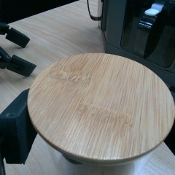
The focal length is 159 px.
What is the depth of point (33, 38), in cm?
30.2
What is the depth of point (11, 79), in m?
0.214
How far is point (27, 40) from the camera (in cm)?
26.9
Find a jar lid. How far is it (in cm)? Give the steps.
Position in the image: (101, 106)
Edges: (28, 99), (174, 118)
Span in the image = sqrt((174 - 28)**2 + (118 - 99)**2) = 147 px
True span ~ 6.4 cm
Distance from the camera = focal length * true span / span in the image = 159 * 6.4 / 147 = 6.9 cm
